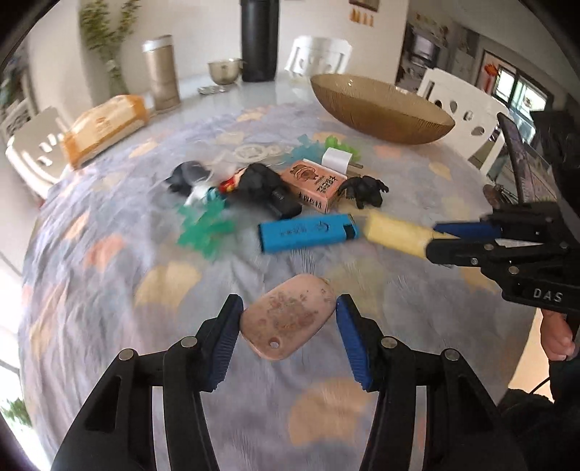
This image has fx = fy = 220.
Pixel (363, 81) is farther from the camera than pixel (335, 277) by 20.9 centimetres.
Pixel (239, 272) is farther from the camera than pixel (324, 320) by 5.1 centimetres.
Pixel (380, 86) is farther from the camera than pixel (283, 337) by 26.7 centimetres.
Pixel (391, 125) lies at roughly 24.2 centimetres from the camera.
